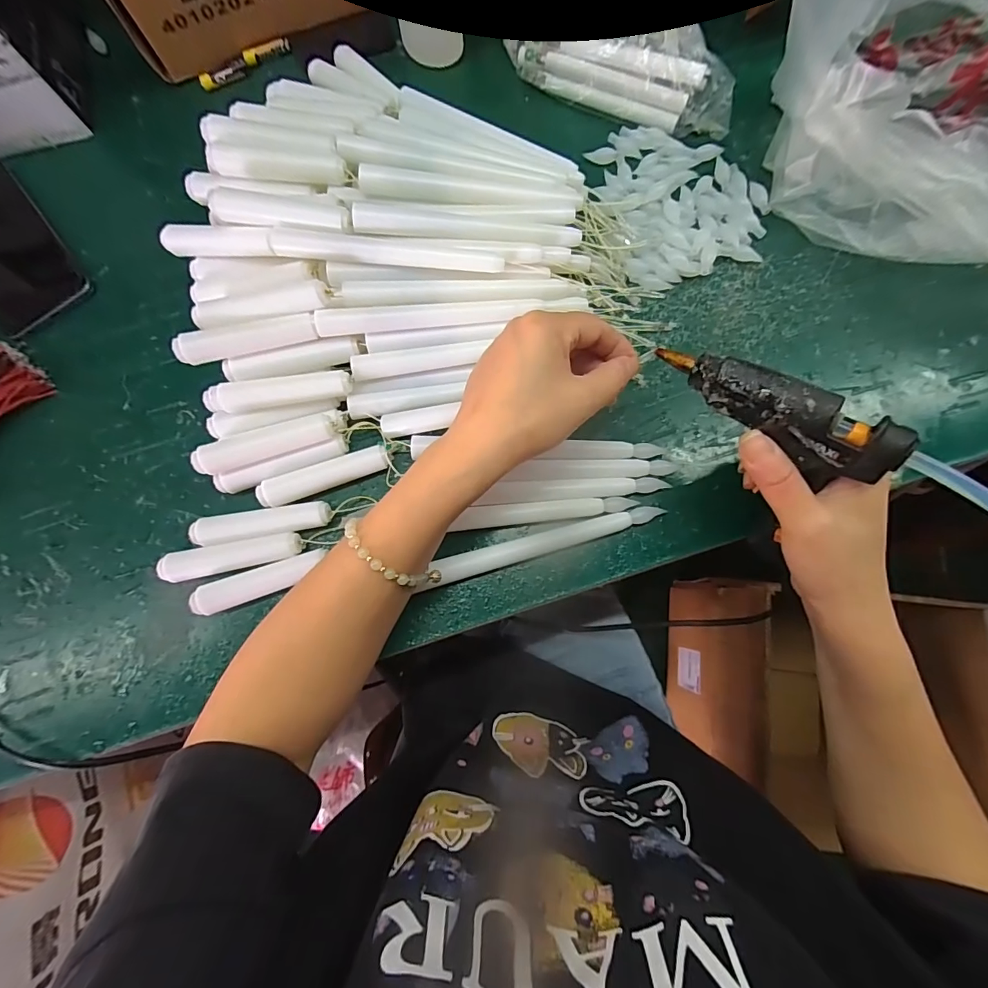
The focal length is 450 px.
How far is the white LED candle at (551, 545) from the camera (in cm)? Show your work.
Edges: (431, 576), (660, 508)
True size ≈ 16.0 cm
Apparent size = √((660 - 431)² + (576 - 508)²) = 239 px
Distance from the camera = focal length · true size / apparent size = 450 · 16.0 / 239 = 30.1 cm
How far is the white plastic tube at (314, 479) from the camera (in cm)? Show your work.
Edges: (256, 498), (388, 456)
True size ≈ 9.6 cm
Apparent size = √((388 - 256)² + (498 - 456)²) = 139 px
Distance from the camera = focal length · true size / apparent size = 450 · 9.6 / 139 = 31.1 cm
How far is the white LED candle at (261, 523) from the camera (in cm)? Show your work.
Edges: (188, 534), (333, 512)
True size ≈ 9.9 cm
Apparent size = √((333 - 188)² + (534 - 512)²) = 147 px
Distance from the camera = focal length · true size / apparent size = 450 · 9.9 / 147 = 30.3 cm
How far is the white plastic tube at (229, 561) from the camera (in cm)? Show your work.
Edges: (155, 572), (303, 542)
True size ≈ 10.1 cm
Apparent size = √((303 - 155)² + (572 - 542)²) = 151 px
Distance from the camera = focal length · true size / apparent size = 450 · 10.1 / 151 = 30.1 cm
